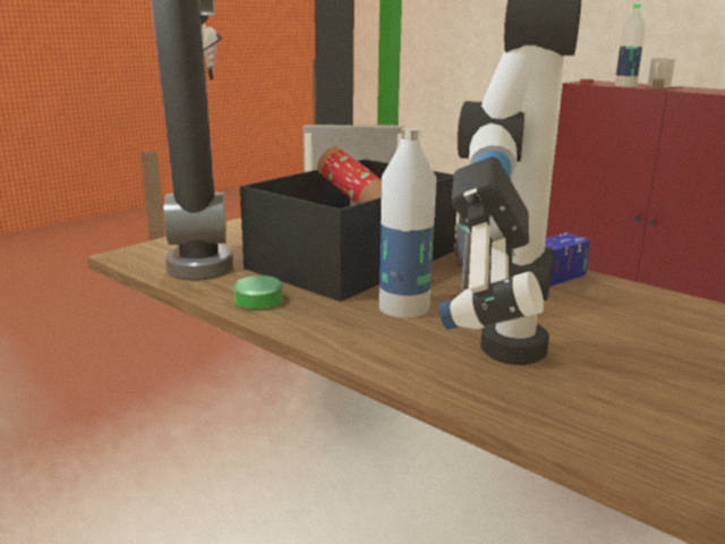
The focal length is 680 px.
Depth to the can near 258,292, please.
Answer:
It's about 1.16 metres away.
Which is the closer of the two, pixel 196,92 or pixel 681,146?
Answer:
That's pixel 196,92.
In terms of distance from the camera, does pixel 231,224 exceed the bottle near 407,230?
Answer:
yes
Can you estimate how far the can near 258,292 is from the bottle near 407,230?
Answer:
Approximately 0.28 metres.
Is pixel 386,332 less than 0.5 metres from the camera?
Answer:
no
Does pixel 370,156 fall at a range of less than 1 metre from the camera?
Answer:
no
Can you estimate how far pixel 556,238 is from pixel 681,146?
Answer:
That's roughly 1.56 metres.
